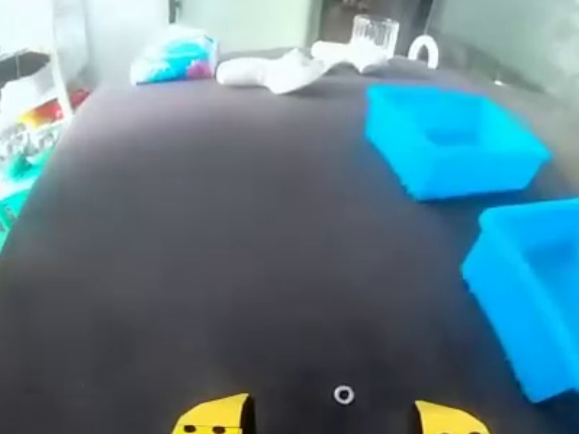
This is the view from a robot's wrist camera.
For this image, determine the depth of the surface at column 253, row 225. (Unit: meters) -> 0.206 meters.
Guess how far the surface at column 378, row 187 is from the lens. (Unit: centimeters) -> 23.9 centimeters.
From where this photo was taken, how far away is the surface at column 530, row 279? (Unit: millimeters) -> 120 millimeters.
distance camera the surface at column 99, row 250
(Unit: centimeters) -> 19.1 centimeters.
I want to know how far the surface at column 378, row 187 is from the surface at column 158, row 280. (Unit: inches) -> 6.9 inches.
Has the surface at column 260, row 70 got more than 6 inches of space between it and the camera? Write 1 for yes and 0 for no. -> 1
